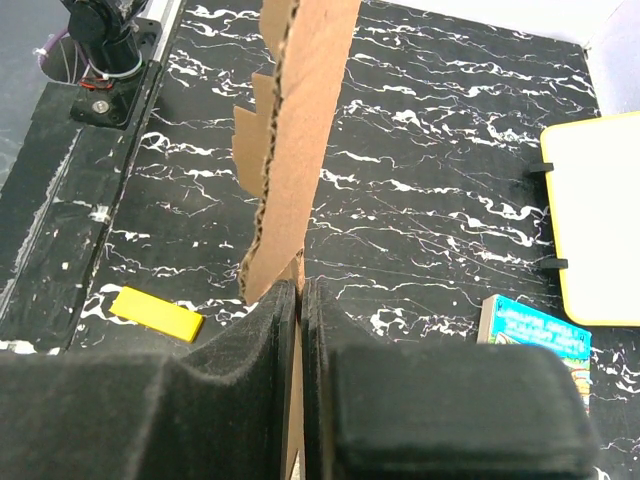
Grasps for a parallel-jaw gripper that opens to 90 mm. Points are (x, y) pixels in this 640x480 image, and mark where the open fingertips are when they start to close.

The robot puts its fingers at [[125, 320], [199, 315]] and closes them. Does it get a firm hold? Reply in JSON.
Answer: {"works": false, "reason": "too_narrow"}

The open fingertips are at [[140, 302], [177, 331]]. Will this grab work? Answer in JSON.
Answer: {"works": false, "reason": "too_narrow"}

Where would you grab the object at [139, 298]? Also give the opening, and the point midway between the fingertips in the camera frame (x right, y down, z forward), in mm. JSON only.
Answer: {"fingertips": [[146, 339], [170, 294]], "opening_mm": 51, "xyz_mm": [-170, 76, 412]}

